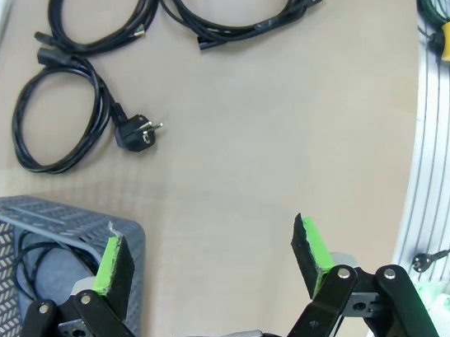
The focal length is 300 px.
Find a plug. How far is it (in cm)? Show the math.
Pixel: (134, 131)
Opposite edges: (123, 148), (138, 114)
Size in pixels = √((138 - 123)² + (148 - 114)²) = 37 px
Physical size ≈ 3.8 cm
Distance from the camera = focal length · physical size / size in pixels = 300 · 3.8 / 37 = 30.8 cm
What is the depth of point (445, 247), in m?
0.431
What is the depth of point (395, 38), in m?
0.304
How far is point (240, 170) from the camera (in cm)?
32.3
